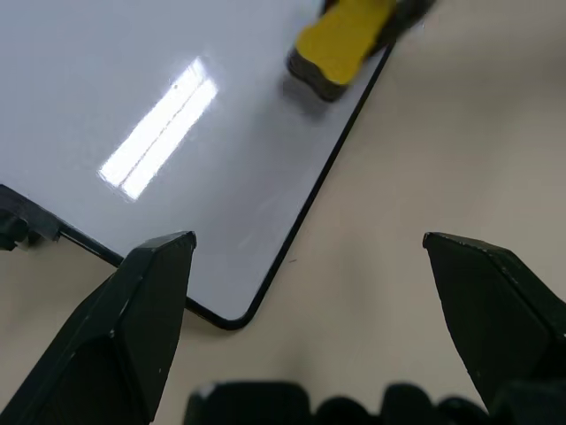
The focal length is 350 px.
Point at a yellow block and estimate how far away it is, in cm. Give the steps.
Pixel: (337, 43)
Opposite edges: (321, 16), (372, 46)
Size in pixels = √((372 − 321)² + (46 − 16)²) = 59 px
True size ≈ 2.8 cm
Distance from the camera = focal length × true size ÷ size in pixels = 350 × 2.8 ÷ 59 = 16.6 cm
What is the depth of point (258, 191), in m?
0.187
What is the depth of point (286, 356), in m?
0.173
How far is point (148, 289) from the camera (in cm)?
6.9
